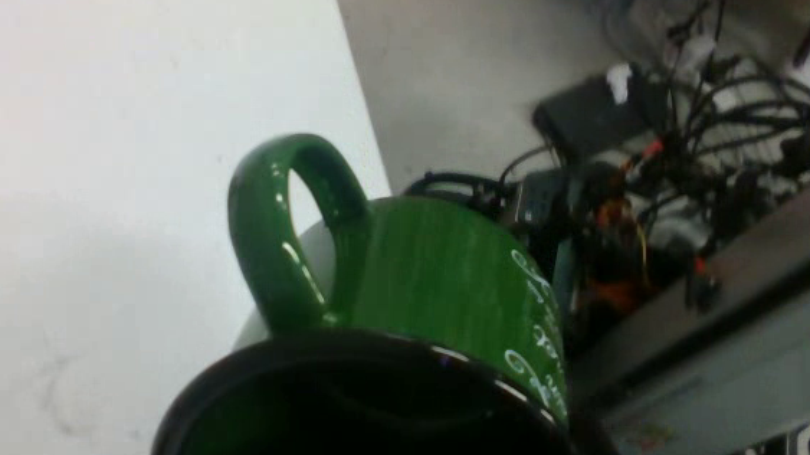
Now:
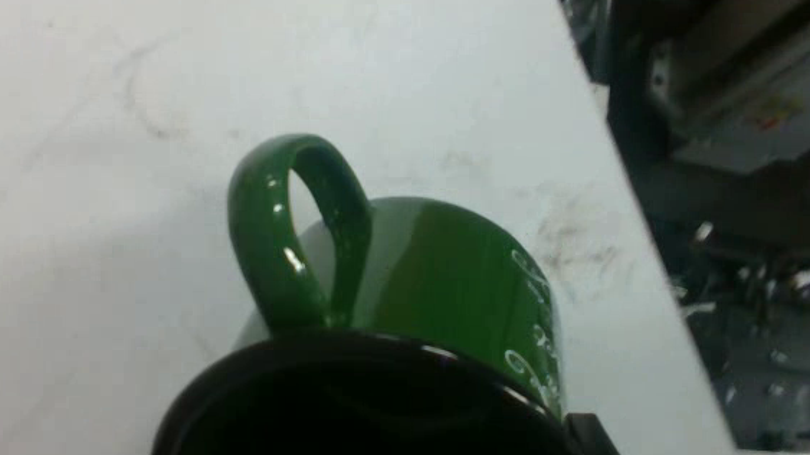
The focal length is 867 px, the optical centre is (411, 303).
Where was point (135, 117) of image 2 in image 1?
[52, 419]
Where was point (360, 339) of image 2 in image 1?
moved
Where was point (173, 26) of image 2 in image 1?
[102, 344]
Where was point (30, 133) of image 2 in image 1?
out of view
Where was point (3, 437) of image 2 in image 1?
out of view
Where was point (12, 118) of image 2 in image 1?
out of view
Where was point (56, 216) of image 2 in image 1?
out of view
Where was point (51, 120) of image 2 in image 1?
out of view
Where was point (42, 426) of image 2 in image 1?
out of view
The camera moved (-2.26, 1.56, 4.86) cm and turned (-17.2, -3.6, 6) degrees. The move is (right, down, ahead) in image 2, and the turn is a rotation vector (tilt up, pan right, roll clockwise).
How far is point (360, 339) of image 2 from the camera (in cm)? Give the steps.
In image 1: it moved, so can't triangulate
Depth by eye ≈ 13.4 cm
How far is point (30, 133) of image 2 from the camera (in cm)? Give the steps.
In image 1: out of view, so can't triangulate
Depth by eye ≈ 26.6 cm
